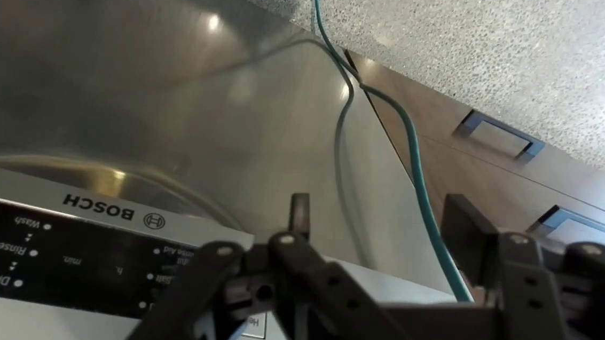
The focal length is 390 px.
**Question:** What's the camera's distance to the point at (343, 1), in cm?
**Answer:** 85.7

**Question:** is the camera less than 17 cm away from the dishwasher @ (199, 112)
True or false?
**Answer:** False.

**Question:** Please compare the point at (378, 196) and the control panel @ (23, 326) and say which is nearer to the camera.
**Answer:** control panel @ (23, 326)

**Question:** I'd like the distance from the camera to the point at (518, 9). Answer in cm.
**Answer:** 90.4

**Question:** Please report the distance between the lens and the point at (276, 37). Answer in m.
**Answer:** 0.695

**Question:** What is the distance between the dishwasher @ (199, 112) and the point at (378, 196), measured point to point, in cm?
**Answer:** 19.7

